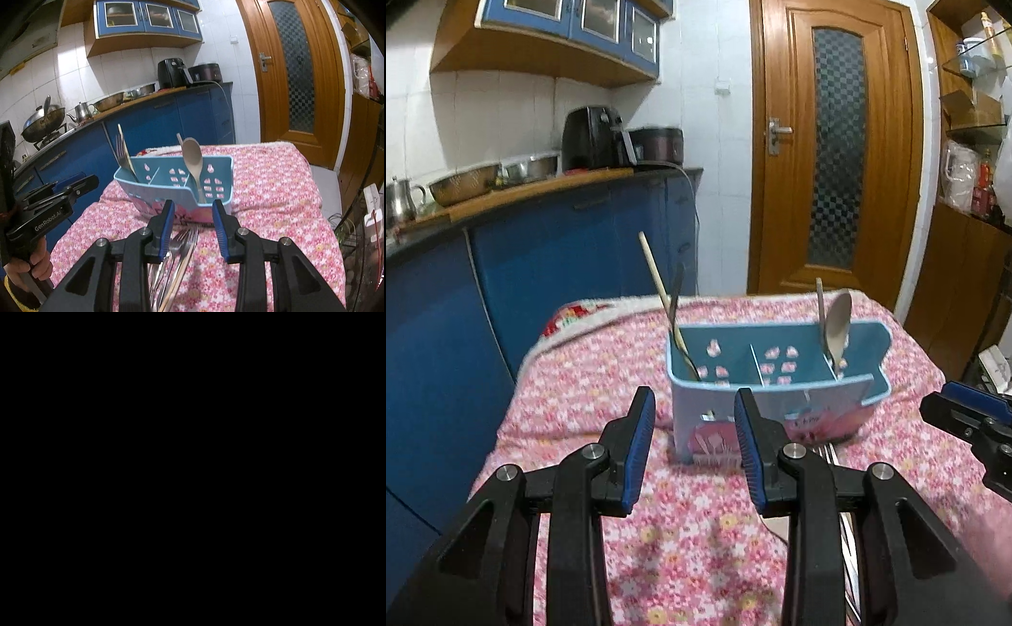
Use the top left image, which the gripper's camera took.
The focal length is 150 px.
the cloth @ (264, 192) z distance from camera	269 mm
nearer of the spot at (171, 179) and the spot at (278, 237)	the spot at (278, 237)
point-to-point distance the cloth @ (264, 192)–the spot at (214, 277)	188 mm
